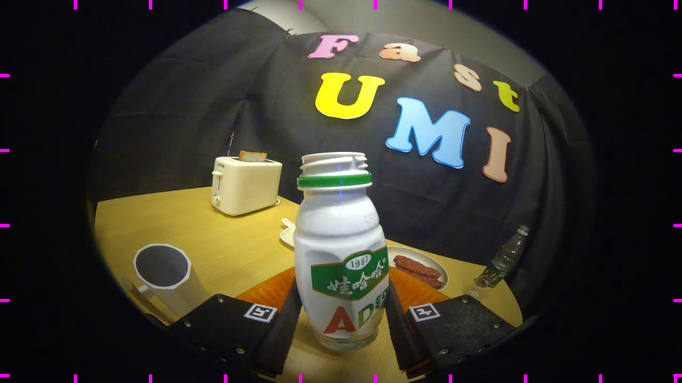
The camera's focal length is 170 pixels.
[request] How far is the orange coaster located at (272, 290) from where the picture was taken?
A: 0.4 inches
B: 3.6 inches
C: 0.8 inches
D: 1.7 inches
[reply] B: 3.6 inches
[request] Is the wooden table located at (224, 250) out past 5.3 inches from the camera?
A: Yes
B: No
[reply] A: Yes
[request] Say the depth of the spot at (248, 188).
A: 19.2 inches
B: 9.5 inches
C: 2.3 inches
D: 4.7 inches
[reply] A: 19.2 inches
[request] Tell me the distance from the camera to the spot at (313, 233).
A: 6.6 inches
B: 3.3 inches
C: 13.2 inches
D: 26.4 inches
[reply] B: 3.3 inches
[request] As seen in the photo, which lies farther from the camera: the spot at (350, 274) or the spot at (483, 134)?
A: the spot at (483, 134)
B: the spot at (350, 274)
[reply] A: the spot at (483, 134)
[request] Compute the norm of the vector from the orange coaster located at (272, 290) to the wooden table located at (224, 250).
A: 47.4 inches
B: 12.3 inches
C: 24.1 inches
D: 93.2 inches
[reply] B: 12.3 inches
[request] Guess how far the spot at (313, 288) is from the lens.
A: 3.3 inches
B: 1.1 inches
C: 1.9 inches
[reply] A: 3.3 inches
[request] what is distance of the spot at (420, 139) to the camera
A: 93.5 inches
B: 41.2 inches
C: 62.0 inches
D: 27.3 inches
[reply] D: 27.3 inches
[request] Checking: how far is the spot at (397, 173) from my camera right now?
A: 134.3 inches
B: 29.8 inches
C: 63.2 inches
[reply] B: 29.8 inches
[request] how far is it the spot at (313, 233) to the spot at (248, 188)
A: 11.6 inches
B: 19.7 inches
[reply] B: 19.7 inches
